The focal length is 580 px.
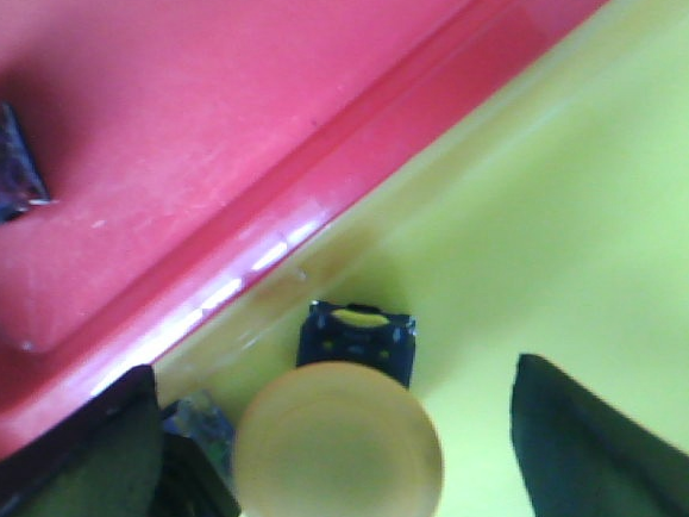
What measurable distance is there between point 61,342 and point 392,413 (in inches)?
4.96

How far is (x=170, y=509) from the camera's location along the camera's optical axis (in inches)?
5.77

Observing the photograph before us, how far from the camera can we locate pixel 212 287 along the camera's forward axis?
148mm

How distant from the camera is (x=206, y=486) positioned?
15.4 centimetres

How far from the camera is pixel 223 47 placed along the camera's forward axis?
16.9 centimetres

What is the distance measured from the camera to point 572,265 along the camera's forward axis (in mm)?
169

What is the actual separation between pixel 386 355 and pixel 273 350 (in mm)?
50

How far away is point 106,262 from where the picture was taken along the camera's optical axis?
0.180 meters

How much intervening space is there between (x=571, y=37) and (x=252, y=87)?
8.6cm

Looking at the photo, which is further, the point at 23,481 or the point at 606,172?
the point at 606,172

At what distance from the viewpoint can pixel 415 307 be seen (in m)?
0.174

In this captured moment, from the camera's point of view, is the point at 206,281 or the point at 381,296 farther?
the point at 381,296

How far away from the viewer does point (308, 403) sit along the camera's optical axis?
10.3cm

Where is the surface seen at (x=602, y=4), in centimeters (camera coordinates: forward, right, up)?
(13.3, 5.8, 5.7)

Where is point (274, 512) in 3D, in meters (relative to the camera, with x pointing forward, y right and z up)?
(0.105, -0.012, -0.045)

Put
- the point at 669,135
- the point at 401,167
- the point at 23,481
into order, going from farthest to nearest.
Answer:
the point at 669,135 → the point at 401,167 → the point at 23,481

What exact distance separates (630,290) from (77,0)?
18.0cm

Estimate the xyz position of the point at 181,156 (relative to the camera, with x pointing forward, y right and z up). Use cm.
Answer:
(17.4, -4.9, 3.0)

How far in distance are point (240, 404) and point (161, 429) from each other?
74 mm

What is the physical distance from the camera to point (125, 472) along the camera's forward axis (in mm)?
95

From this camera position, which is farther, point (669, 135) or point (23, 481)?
point (669, 135)

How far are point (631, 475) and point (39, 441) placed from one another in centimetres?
8.0

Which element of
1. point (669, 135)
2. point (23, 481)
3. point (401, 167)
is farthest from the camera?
point (669, 135)
